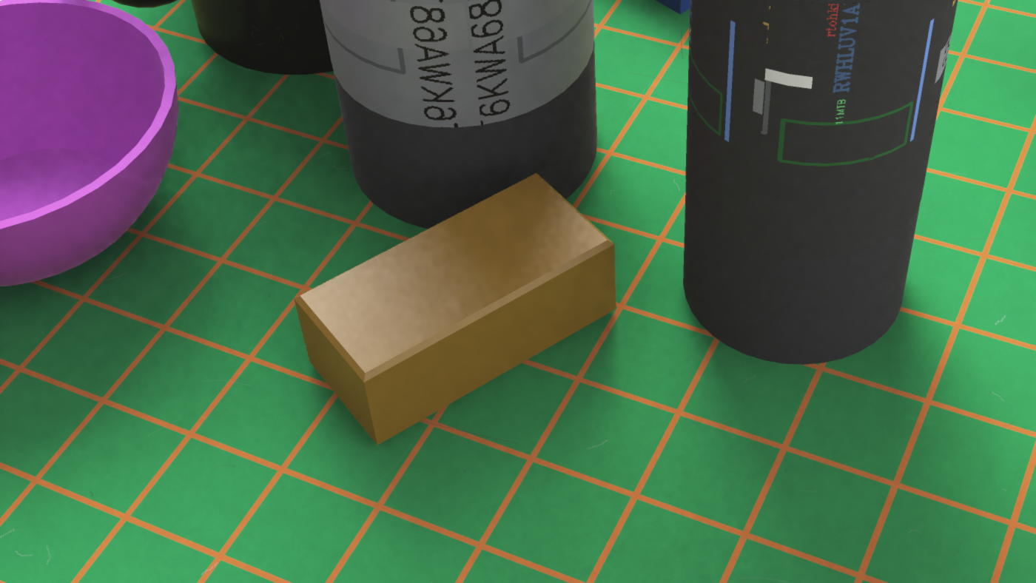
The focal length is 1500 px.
Relative to the camera, the block at pixel x=457, y=305 sits at a depth of 0.38 m.
When point x=938, y=473 and point x=5, y=207 are compared by camera distance, the farther is point x=5, y=207.
The Euclidean distance from point x=5, y=207 to the block at pixel x=457, y=305 measures 0.16 m.
